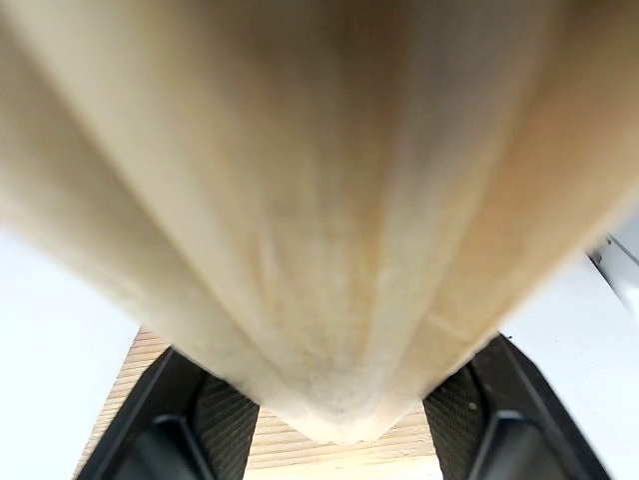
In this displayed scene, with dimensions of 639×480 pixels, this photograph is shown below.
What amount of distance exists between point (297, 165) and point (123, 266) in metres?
0.06

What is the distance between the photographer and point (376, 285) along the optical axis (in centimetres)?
5.0

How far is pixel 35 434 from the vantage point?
0.728ft

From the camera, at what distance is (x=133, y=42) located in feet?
0.15

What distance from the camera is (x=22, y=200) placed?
85 millimetres

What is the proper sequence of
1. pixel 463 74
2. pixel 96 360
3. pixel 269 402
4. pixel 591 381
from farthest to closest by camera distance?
1. pixel 96 360
2. pixel 591 381
3. pixel 269 402
4. pixel 463 74

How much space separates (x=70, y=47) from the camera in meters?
0.05

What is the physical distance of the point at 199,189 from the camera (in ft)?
0.17

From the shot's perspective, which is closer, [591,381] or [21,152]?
[21,152]

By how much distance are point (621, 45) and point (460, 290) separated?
41 mm

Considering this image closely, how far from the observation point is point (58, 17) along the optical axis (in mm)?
50

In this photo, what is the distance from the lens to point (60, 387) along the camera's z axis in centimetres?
24.6

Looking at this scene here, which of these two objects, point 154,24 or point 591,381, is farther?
point 591,381

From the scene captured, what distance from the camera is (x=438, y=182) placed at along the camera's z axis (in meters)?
0.04

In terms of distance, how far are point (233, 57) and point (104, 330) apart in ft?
1.05

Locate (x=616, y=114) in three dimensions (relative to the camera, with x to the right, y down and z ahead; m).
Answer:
(0.044, -0.022, 0.046)

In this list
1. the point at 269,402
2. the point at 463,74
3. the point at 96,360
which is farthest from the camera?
the point at 96,360

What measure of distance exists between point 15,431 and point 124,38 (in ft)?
1.05

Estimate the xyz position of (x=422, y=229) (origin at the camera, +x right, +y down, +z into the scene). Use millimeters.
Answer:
(14, -5, 46)

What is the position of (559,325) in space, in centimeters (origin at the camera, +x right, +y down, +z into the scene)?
(15.4, 4.4, 20.5)

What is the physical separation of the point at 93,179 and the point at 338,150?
53 millimetres
